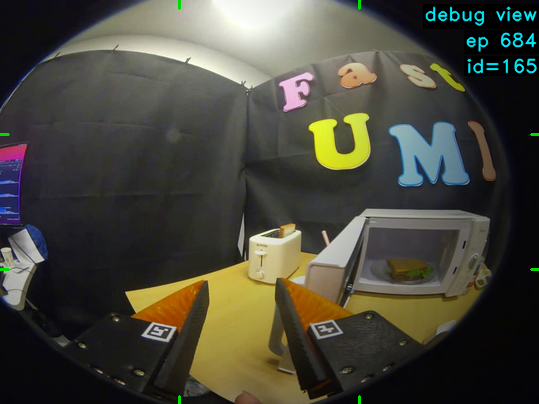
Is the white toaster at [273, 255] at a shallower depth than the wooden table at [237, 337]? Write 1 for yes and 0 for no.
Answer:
0
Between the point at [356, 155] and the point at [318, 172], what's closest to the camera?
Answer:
the point at [356, 155]
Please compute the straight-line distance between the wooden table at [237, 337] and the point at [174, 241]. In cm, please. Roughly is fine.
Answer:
64 centimetres
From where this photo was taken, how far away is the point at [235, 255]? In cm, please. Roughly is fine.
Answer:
103 centimetres
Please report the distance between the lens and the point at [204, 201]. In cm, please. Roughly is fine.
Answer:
89 centimetres
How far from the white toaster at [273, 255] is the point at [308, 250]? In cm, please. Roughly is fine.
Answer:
42 centimetres
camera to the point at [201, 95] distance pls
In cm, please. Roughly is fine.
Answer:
87 centimetres
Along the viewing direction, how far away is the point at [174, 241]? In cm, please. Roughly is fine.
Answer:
76 centimetres
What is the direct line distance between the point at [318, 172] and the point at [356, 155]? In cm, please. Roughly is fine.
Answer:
21 centimetres
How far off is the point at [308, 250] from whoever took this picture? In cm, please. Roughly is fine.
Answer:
86 centimetres
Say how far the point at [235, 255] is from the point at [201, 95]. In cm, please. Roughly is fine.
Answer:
114 centimetres
